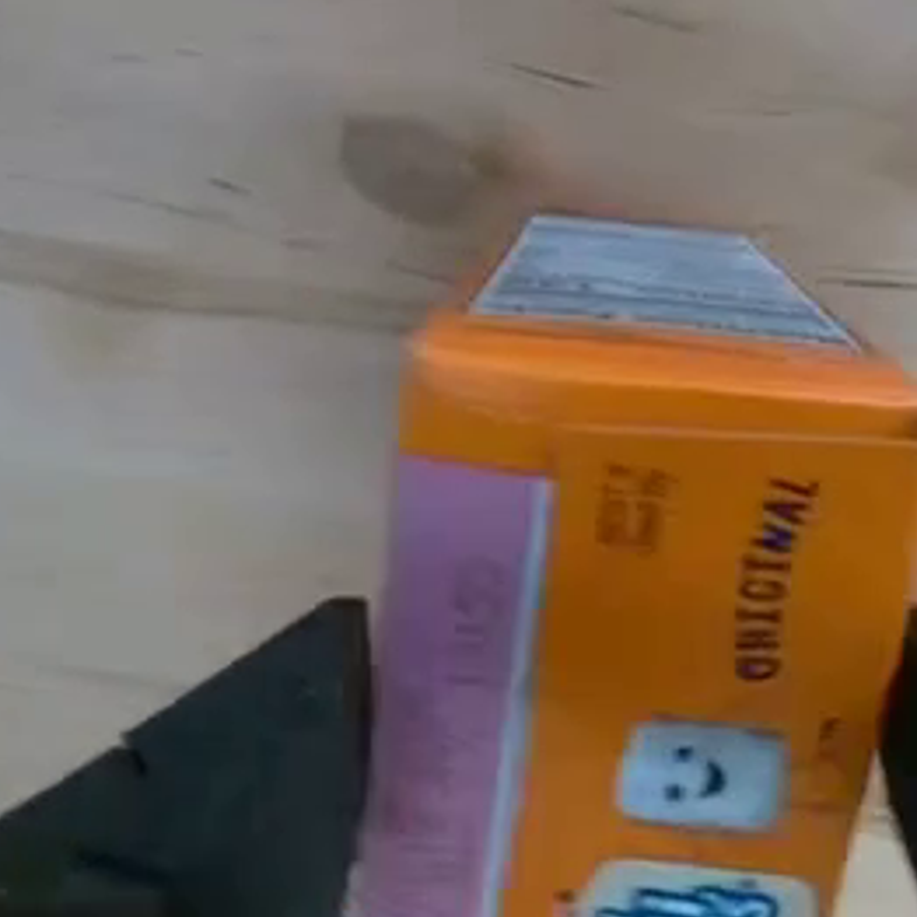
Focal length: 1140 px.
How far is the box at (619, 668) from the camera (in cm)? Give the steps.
Actual size ≈ 4.1 cm
Endpoints: (372, 637), (882, 702)
Apparent size = √((882 − 372)² + (702 − 637)²) = 514 px
Distance from the camera = focal length × actual size / apparent size = 1140 × 4.1 / 514 = 9.1 cm
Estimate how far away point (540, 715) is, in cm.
9.1
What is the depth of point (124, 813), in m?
0.064
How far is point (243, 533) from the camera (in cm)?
22.2
